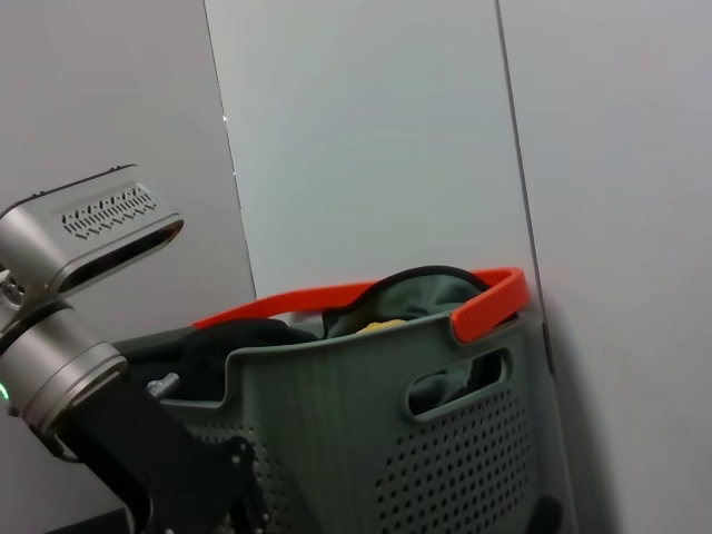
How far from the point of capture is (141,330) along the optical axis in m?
0.74

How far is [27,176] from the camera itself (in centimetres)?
68.0

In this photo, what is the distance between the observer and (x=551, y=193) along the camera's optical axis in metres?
0.54

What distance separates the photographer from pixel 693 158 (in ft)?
1.52

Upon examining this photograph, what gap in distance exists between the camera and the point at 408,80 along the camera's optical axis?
0.63 meters

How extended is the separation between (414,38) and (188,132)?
0.31 metres

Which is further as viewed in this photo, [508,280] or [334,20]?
[334,20]

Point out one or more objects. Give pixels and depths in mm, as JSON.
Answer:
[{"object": "red handle", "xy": [490, 306], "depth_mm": 485}, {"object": "box", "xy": [445, 446], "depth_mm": 468}, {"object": "pale wall", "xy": [367, 146], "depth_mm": 680}]

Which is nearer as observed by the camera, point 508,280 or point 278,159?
point 508,280

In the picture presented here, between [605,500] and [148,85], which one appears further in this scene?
[148,85]

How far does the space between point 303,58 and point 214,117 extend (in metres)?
0.15

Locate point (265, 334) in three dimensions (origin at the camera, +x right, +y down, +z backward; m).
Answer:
(-0.078, 0.052, -0.534)

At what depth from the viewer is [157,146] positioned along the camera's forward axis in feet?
2.53

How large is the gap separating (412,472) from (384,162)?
325 mm

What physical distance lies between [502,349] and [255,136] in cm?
43.5

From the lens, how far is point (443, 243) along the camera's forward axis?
2.055 feet

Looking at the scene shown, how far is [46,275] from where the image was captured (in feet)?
1.11

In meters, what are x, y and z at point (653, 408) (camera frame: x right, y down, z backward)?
(0.218, 0.105, -0.511)
